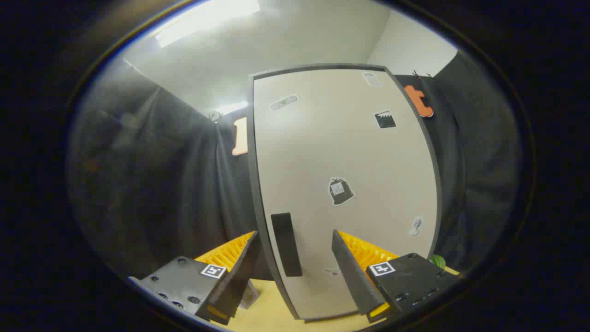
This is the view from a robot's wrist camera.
Query: Tell me the distance from the camera to the spot at pixel [315, 126].
1: 28 inches
2: 17 inches
3: 10 inches
Result: 3: 10 inches
Query: In terms of distance to the camera, which is greater: the spot at pixel [328, 247] or the spot at pixel [170, 184]?
1: the spot at pixel [328, 247]
2: the spot at pixel [170, 184]
Result: 2: the spot at pixel [170, 184]
Query: How far from the camera would you say the spot at pixel [424, 194] is?
1: 30 inches
2: 16 inches
3: 57 inches
4: 8 inches
Result: 4: 8 inches
Query: At what distance from the camera does the spot at pixel [261, 222] appear?
1: 20 inches
2: 9 inches
Result: 2: 9 inches
Query: what depth is the spot at pixel [292, 230] at
1: 9 inches
2: 2 inches
3: 5 inches
4: 3 inches
Result: 1: 9 inches
Query: What depth does the camera see the spot at pixel [311, 187] at?
1: 6 inches
2: 9 inches
Result: 2: 9 inches
